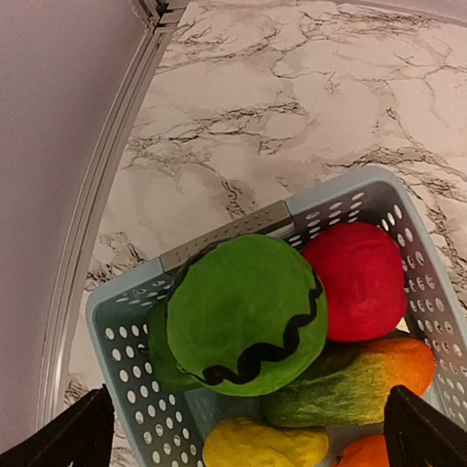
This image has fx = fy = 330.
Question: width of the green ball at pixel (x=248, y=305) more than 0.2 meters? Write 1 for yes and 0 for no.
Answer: 0

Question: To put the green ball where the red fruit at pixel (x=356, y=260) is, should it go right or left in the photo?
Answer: Right

